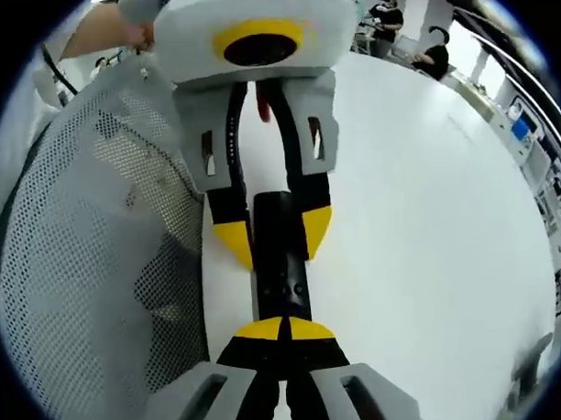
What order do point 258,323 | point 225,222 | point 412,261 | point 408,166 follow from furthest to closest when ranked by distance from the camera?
point 408,166
point 412,261
point 225,222
point 258,323

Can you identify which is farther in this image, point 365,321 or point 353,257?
point 353,257

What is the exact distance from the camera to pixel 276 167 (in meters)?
0.203

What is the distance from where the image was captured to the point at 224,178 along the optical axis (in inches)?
4.29

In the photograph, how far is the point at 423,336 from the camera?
112 mm

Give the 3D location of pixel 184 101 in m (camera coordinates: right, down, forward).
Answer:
(-0.051, -0.059, 0.082)

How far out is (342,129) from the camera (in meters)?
0.240

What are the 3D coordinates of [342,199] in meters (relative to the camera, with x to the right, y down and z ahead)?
(0.061, -0.010, 0.183)

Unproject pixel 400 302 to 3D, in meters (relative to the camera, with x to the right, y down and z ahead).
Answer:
(0.105, 0.080, 0.132)

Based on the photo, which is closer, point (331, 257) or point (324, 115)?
point (324, 115)

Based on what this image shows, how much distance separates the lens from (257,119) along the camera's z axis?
0.816ft

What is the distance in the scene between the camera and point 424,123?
0.281 m

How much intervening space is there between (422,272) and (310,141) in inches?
6.32

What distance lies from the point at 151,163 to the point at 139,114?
66 mm

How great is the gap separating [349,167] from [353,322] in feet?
0.521

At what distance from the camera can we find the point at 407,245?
158 mm

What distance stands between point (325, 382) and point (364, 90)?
1.470 ft

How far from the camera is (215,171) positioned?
10.7 centimetres

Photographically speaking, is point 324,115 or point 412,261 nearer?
point 324,115

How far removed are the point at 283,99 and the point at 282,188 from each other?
0.104 m

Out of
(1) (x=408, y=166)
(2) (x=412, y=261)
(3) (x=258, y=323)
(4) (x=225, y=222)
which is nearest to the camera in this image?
(3) (x=258, y=323)

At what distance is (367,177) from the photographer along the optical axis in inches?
7.82
